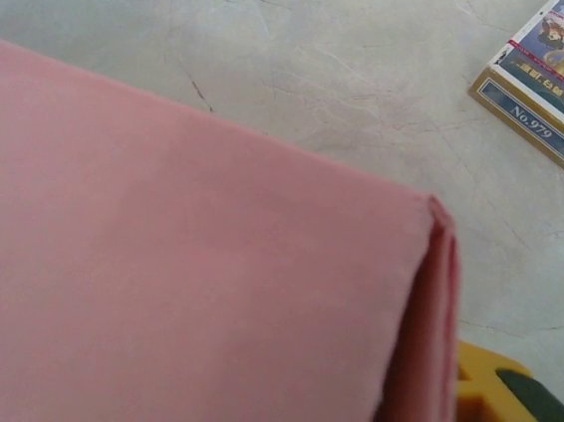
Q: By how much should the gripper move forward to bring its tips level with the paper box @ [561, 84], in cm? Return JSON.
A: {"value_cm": 9.6}
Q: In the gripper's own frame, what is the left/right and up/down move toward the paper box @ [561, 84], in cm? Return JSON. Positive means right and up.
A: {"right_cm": 10.1, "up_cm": 3.9}
